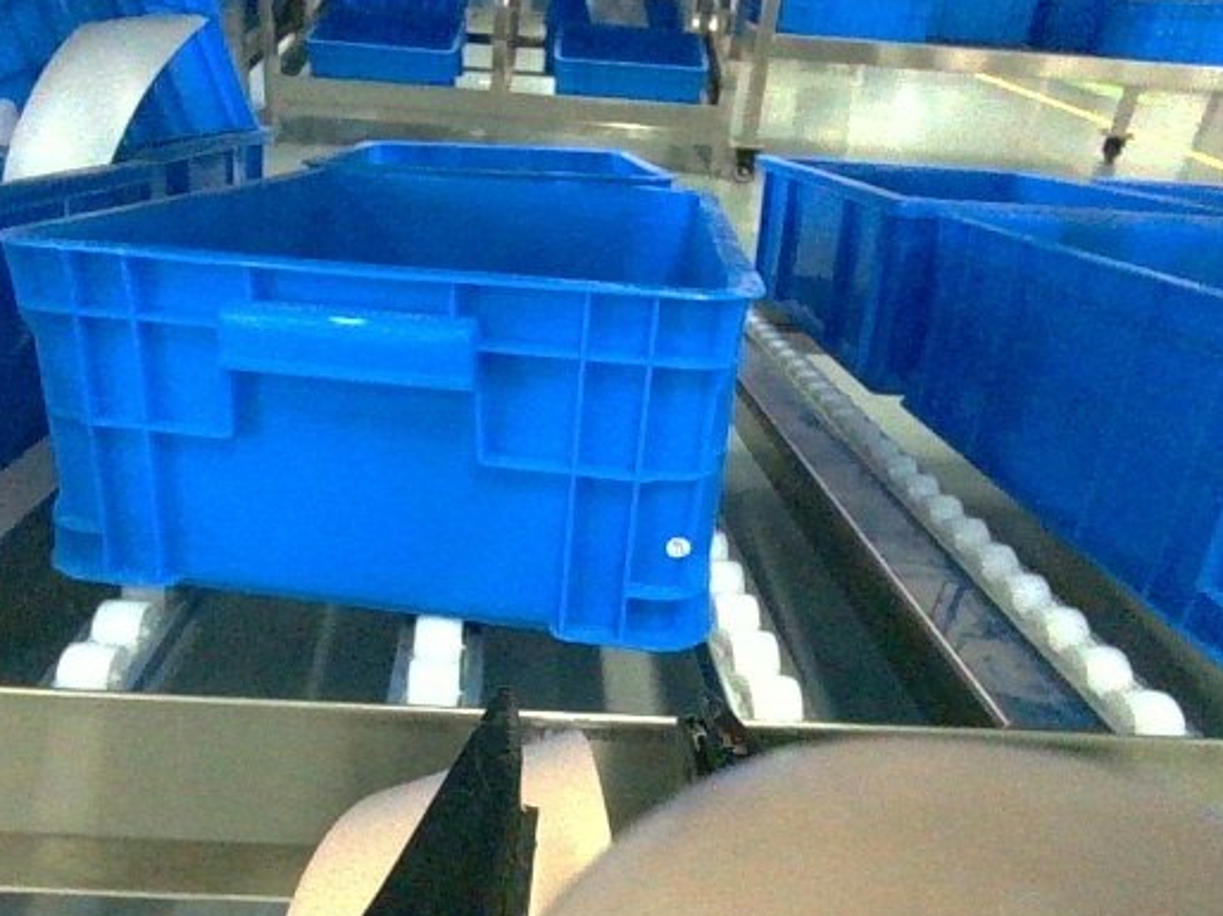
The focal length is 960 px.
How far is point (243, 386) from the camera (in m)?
0.395
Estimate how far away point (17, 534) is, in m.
0.455
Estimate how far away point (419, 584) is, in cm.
42.4
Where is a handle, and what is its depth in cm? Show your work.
Pixel: (360, 346)
Endpoints: (221, 334), (474, 356)
Size in pixels = sqrt((474 - 221)^2 + (356 - 334)^2) = 254 px
Physical size ≈ 10.1 cm
Distance from the camera = focal length * physical size / size in pixels = 960 * 10.1 / 254 = 38.2 cm
